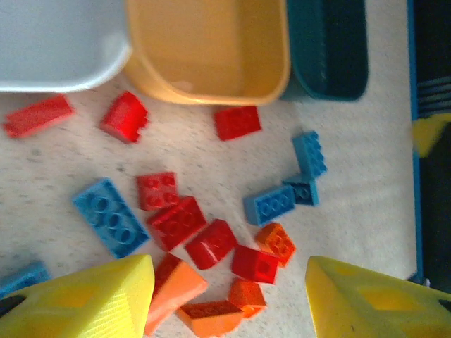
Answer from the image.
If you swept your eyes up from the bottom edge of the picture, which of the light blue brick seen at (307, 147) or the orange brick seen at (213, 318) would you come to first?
the orange brick

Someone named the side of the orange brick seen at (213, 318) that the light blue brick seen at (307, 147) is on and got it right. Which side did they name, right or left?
right

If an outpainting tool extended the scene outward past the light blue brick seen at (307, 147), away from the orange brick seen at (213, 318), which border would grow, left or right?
right

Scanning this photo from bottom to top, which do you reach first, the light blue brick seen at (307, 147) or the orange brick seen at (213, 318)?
the orange brick

